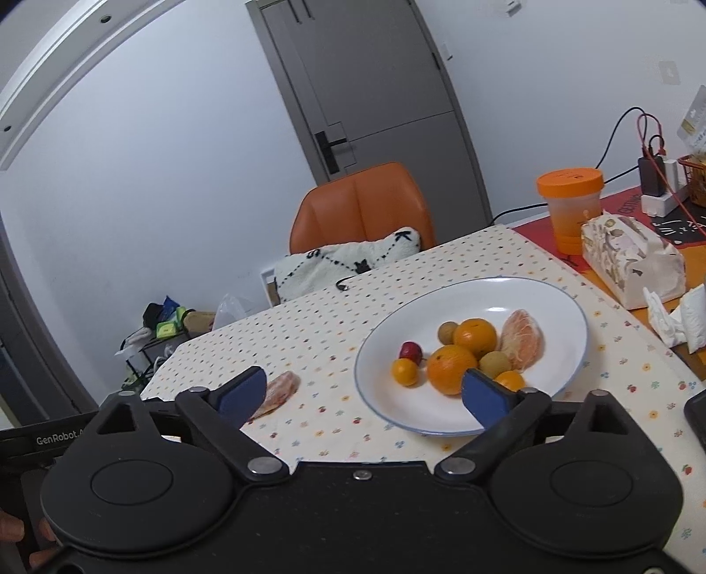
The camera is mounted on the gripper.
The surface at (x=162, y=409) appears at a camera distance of 7.9 cm.
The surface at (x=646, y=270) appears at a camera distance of 22.7 cm.
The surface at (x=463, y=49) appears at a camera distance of 116.2 cm.
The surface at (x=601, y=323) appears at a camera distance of 24.9 cm.
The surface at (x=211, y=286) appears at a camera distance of 183.2 cm.
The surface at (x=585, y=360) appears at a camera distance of 22.7 cm.
